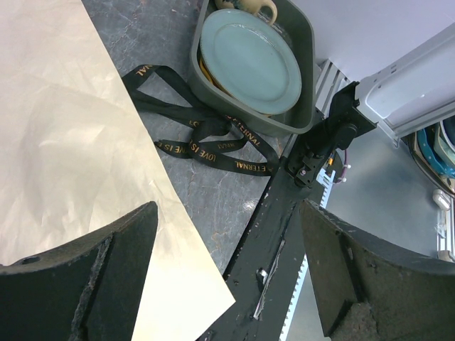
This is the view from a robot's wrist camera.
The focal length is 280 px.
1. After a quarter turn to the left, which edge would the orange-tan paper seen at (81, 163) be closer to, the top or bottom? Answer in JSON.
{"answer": "bottom"}
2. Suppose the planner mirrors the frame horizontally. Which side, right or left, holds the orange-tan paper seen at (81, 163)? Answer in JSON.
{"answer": "right"}
